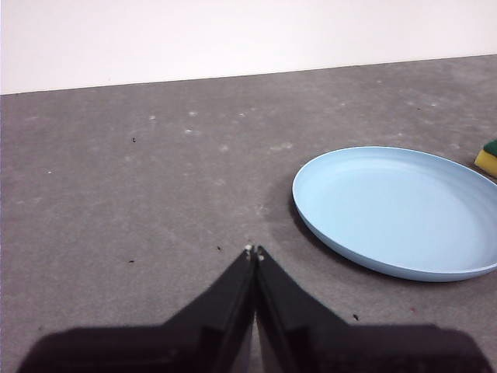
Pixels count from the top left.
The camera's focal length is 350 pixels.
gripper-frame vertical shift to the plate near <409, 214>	7.0 cm down.
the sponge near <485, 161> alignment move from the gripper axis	26.3 cm to the right and 4.2 cm down.
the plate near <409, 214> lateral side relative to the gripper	Right.
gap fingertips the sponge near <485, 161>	38.2 cm.
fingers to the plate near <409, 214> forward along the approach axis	19.1 cm.
